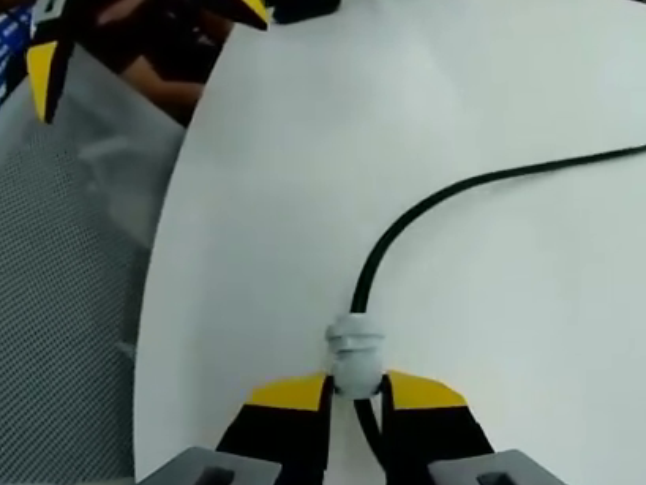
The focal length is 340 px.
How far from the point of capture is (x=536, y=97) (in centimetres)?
23.6

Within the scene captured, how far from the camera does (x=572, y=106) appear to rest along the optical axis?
8.73 inches

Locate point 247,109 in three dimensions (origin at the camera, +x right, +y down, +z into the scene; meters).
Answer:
(-0.076, -0.128, 0.304)

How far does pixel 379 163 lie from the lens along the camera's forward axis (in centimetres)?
23.4

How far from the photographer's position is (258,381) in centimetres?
17.6

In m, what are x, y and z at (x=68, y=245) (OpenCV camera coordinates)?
(-0.202, 0.008, 0.210)

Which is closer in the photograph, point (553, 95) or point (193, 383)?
point (193, 383)

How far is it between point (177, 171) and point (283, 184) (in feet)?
0.369

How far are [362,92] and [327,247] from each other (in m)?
0.158

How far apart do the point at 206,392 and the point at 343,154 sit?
191 millimetres

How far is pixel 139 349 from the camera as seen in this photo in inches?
7.90

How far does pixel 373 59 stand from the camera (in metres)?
0.305

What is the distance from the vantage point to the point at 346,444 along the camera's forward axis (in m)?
0.150

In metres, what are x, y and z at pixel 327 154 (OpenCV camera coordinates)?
(0.003, -0.067, 0.249)

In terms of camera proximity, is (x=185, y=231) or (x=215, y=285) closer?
(x=215, y=285)

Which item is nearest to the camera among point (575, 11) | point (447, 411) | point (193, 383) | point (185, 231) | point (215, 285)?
point (447, 411)

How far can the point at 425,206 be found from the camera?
191 millimetres

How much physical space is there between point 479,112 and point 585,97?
0.126 meters

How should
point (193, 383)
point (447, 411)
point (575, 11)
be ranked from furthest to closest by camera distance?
point (575, 11)
point (193, 383)
point (447, 411)

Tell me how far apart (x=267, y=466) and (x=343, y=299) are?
0.453 feet

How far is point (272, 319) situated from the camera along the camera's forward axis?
0.635 ft

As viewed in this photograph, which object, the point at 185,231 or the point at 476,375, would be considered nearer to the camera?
the point at 476,375

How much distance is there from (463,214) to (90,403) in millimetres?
300
